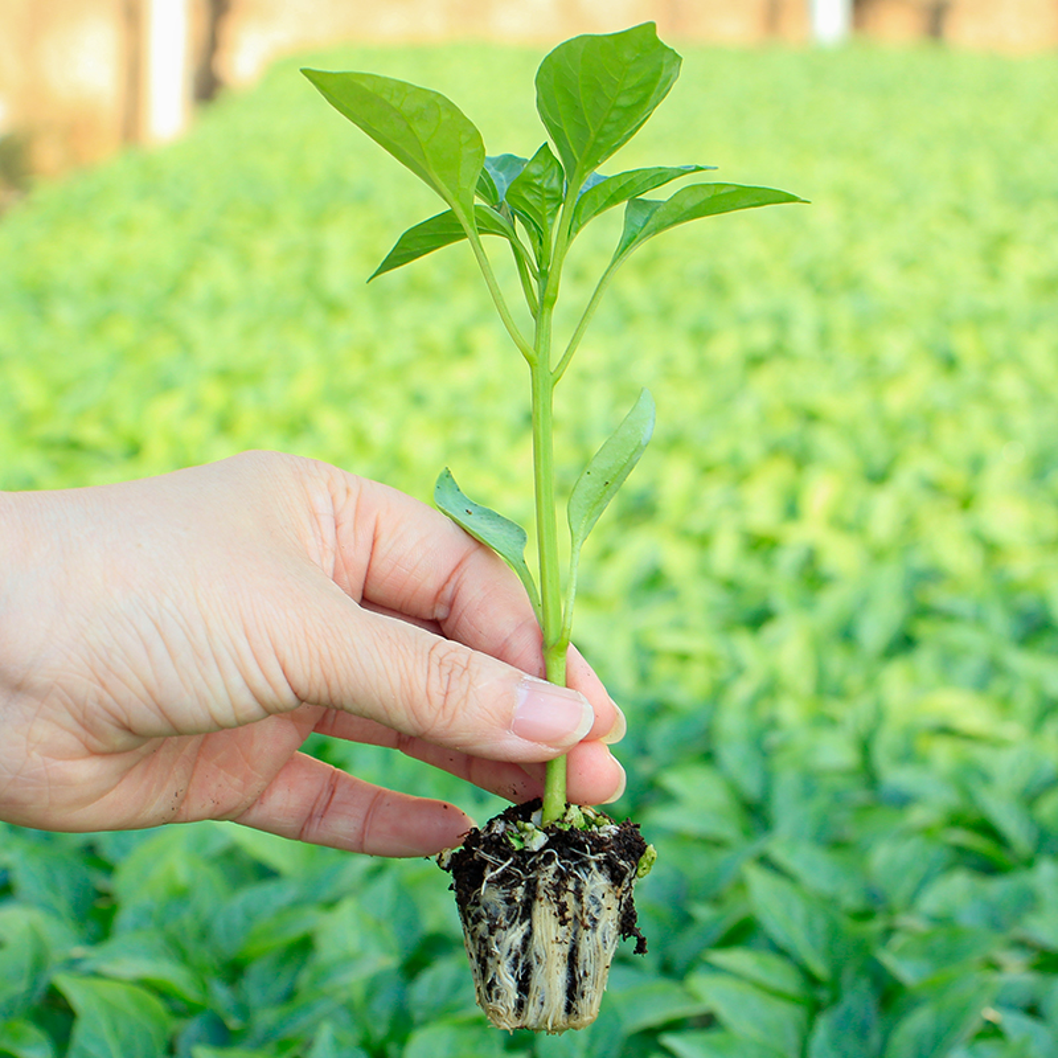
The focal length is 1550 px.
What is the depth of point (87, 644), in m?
0.319
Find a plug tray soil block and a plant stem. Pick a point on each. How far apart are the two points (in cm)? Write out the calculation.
Plug tray soil block: at (545, 911), depth ≈ 32.6 cm
Plant stem: at (548, 503), depth ≈ 33.4 cm
Gap across the image ≈ 8.6 cm
Depth gap = 33.4 − 32.6 = 0.8 cm
Distance = √(gap across the image² + depth gap²) = √(8.6² + 0.8²) = 8.6 cm
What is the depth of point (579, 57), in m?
0.298
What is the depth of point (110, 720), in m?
0.329
